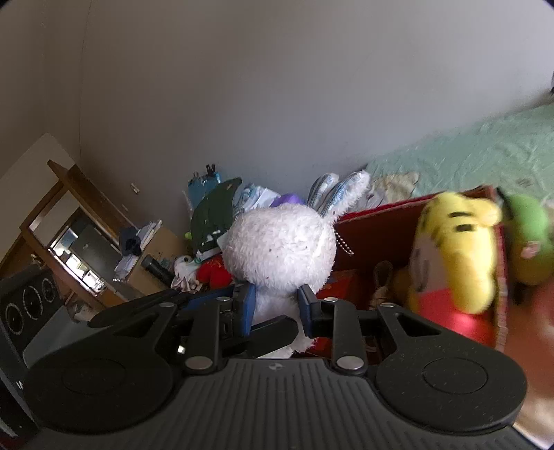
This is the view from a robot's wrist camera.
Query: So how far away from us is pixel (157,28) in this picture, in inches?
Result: 21.8
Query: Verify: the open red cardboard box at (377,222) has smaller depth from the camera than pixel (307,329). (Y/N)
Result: N
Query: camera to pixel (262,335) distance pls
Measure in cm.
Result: 11.3
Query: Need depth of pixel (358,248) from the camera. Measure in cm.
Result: 32.6
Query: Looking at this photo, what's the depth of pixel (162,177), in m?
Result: 1.170
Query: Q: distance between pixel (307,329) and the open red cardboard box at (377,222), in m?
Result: 0.218
